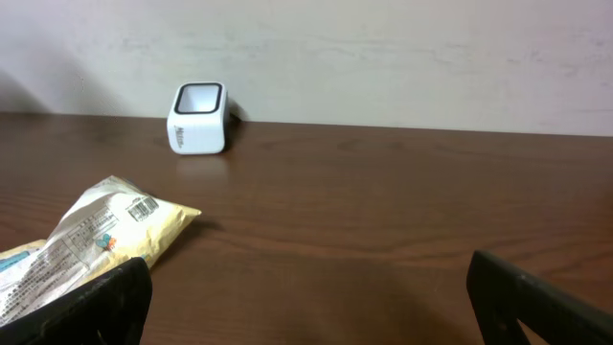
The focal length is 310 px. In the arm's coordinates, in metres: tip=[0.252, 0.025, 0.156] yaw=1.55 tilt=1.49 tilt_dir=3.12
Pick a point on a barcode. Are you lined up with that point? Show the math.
Barcode: at (144, 209)
Where the gripper would land if lowered vertically: below the image
Gap right in the image ~ -0.164 m
Gap up in the image ~ 0.185 m
Image right, in the arm's axes = (cos(yaw), sin(yaw)) = (cos(1.55), sin(1.55)) = (0.021, 1.000)
Image up, in the arm's axes = (-sin(yaw), cos(yaw)) = (-1.000, 0.021)
Move = gap right * image right + gap up * image up = -0.164 * (0.021, 1.000) + 0.185 * (-1.000, 0.021) = (-0.188, -0.160) m
New position = tip + move = (0.252, 0.025) + (-0.188, -0.160) = (0.064, -0.135) m
Distance to move = sqrt((-0.188)**2 + (-0.160)**2) = 0.247 m
Lined up (within 0.02 m)? 0.247 >= 0.02, so no
